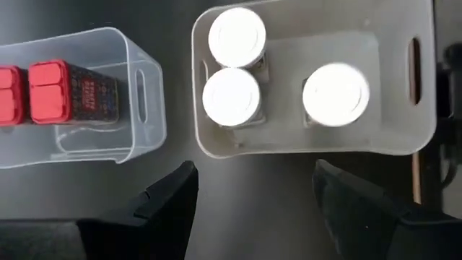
physical length of the red lid at <48, 76> = 6.5 cm
the red lid at <48, 76> est. width = 4.4 cm
the red spice box at <73, 93> width across = 6.4 cm
